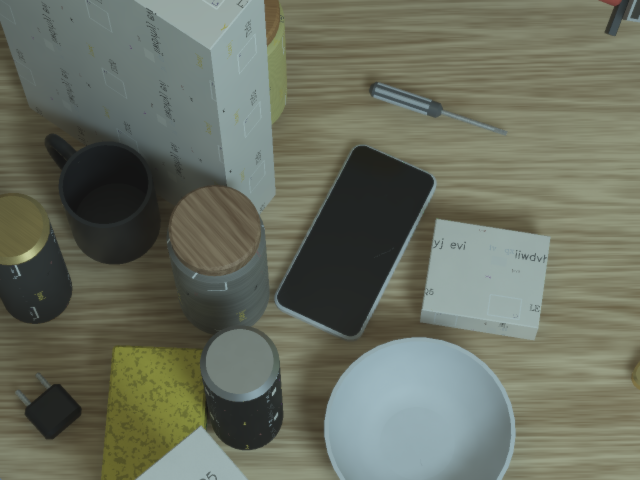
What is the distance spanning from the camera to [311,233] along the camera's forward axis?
4.657 feet

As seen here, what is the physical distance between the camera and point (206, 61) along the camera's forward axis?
1.14 metres

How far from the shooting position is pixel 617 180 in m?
1.44

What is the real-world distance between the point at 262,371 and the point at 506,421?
0.20m

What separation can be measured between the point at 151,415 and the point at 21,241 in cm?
16.2

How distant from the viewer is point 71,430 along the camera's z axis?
137.3 centimetres

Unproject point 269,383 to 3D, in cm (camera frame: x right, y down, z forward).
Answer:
(-3.3, 9.5, 124.8)

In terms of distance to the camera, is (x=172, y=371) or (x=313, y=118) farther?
(x=313, y=118)

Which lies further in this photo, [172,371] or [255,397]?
[172,371]

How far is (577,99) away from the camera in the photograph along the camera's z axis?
146.8cm

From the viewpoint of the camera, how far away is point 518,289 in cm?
138.1

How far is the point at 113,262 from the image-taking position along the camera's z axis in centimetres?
141.5

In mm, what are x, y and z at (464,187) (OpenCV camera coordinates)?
(110, -40, 1442)

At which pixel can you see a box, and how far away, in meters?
(485, 279), 1.383 meters

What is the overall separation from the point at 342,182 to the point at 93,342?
0.22 m

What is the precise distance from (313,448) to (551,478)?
17.3cm

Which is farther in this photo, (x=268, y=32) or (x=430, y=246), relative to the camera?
(x=430, y=246)

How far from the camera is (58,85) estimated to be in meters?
1.37
